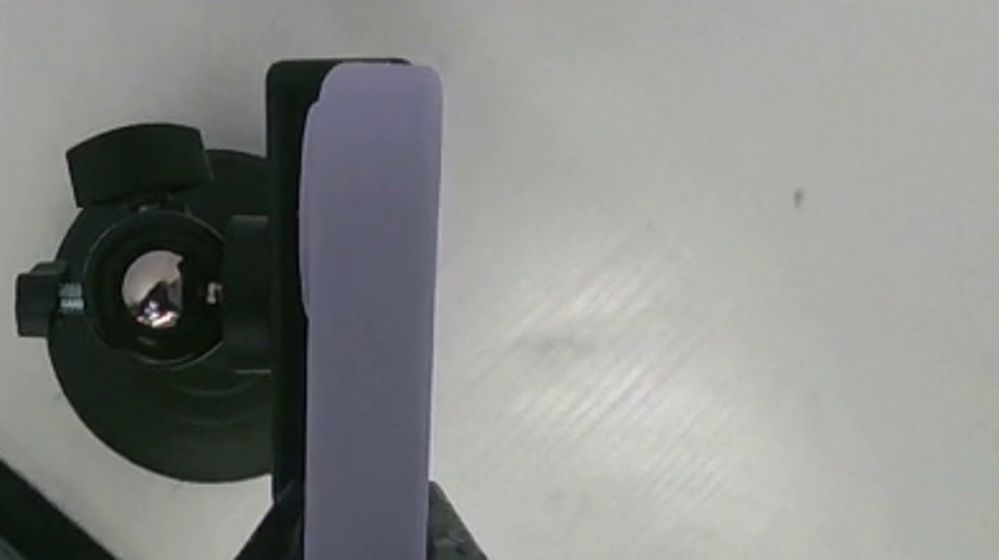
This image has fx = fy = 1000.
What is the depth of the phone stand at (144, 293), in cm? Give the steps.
Actual span ≈ 11.4 cm
Opposite edges: (144, 125), (144, 467)
Span in pixels = 467 − 125 = 342 px
Distance = focal length × actual span / span in pixels = 1000 × 11.4 / 342 = 33.3 cm
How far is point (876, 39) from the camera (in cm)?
32.2
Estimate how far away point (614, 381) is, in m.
0.356
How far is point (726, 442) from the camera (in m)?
0.359
